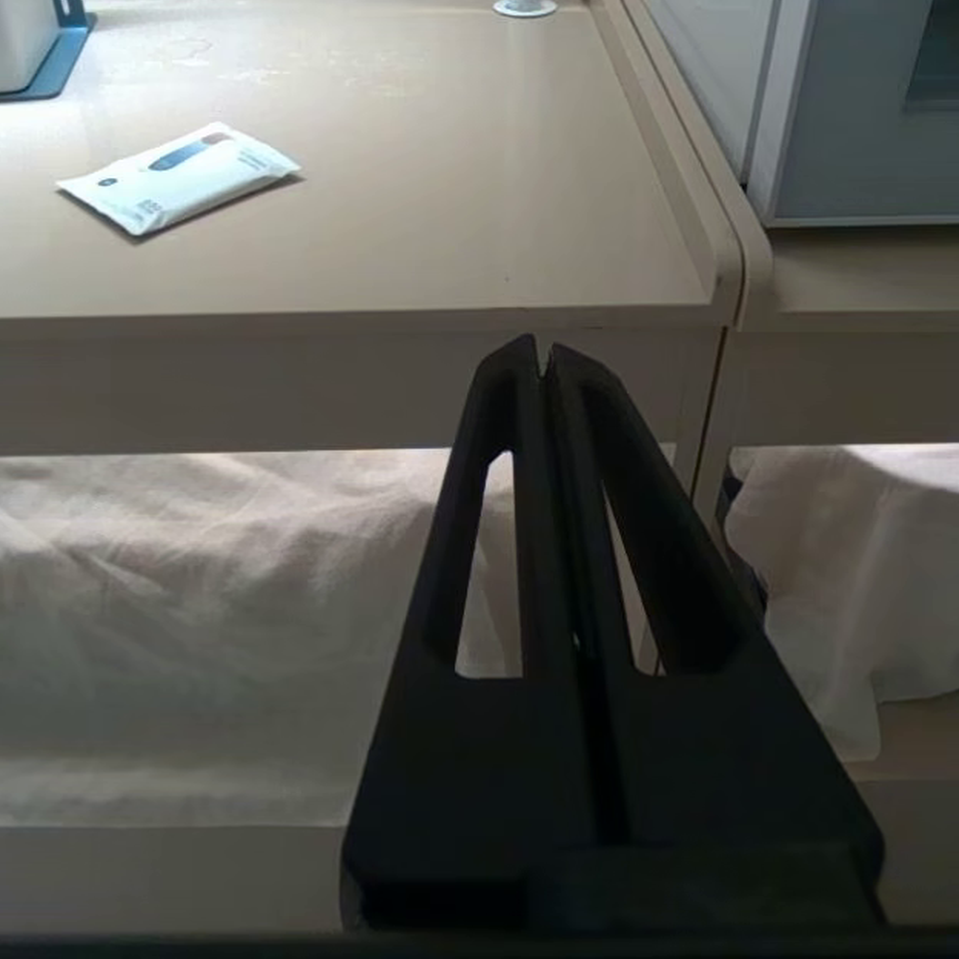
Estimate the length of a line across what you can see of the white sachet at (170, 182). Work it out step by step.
Actual size ≈ 12.0 cm
Opposite edges: (96, 211), (268, 146)
Size in pixels = sqrt((268 - 96)^2 + (211 - 146)^2) = 184 px
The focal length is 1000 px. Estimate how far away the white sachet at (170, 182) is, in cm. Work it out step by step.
Distance from the camera = focal length * actual size / size in pixels = 1000 * 12.0 / 184 = 65.2 cm
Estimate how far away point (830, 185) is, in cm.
55.4
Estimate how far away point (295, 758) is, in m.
0.865
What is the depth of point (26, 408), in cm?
56.4
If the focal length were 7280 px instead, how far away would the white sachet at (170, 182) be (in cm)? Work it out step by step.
Distance from the camera = focal length * actual size / size in pixels = 7280 * 12.0 / 184 = 474.8 cm
